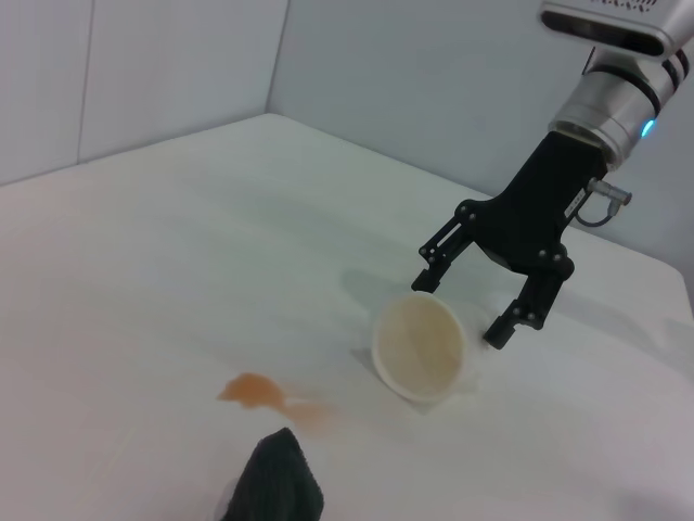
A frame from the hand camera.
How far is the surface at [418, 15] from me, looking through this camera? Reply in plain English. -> The surface at [418, 15] is at a depth of 840 mm.
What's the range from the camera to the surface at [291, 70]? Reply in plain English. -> The surface at [291, 70] appears at a camera distance of 923 mm.
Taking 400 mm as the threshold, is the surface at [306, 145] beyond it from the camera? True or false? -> True.
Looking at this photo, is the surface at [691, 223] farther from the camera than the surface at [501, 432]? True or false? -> True.
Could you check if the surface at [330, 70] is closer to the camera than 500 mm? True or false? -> False.
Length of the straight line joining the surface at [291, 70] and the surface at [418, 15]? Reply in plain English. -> The segment joining the surface at [291, 70] and the surface at [418, 15] has a length of 191 mm.
